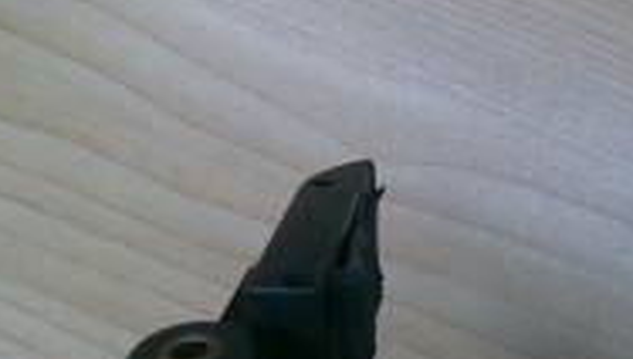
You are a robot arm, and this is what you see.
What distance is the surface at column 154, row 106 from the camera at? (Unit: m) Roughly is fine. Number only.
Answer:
0.16
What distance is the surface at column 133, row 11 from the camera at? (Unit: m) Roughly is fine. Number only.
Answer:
0.17
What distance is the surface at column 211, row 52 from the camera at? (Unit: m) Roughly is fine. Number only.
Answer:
0.17
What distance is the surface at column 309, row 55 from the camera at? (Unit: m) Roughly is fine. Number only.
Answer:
0.16
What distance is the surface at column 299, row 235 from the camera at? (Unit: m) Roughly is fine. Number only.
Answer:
0.08
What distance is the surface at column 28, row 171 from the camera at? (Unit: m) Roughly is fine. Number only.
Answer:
0.16
